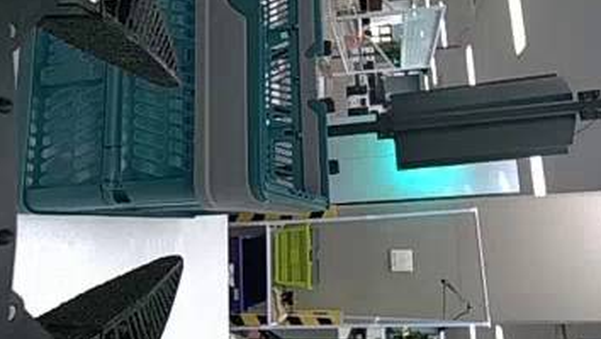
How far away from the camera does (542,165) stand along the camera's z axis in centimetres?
325.6

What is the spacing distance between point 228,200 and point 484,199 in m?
2.117

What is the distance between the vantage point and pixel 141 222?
49.0 cm

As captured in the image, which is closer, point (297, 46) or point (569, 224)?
point (297, 46)

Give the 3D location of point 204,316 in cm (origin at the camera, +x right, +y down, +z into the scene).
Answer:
(-15.8, 24.4, 62.2)

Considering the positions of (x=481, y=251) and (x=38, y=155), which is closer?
(x=38, y=155)

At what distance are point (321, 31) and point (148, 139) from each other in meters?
0.410

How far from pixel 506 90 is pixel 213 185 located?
155.2 centimetres

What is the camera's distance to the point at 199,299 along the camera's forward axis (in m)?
0.613

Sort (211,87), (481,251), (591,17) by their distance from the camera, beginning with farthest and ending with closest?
(591,17) > (481,251) > (211,87)

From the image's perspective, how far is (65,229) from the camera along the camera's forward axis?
0.381 metres

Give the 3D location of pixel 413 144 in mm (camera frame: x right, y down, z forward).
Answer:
(486, -106, 1555)

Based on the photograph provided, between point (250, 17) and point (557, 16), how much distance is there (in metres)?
4.023

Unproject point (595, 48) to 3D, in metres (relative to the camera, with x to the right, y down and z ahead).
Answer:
(2.301, -0.950, 2.706)

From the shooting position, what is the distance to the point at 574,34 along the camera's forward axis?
2976mm

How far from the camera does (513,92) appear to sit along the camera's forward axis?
146.4 cm

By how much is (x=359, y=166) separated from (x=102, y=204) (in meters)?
2.068

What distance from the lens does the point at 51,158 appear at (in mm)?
346

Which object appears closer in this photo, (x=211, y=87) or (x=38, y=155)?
(x=211, y=87)

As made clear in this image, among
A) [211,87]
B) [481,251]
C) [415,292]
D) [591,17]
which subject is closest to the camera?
[211,87]

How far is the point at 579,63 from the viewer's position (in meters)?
2.891

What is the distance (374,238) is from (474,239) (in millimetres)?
582

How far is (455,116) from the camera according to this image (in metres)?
1.447
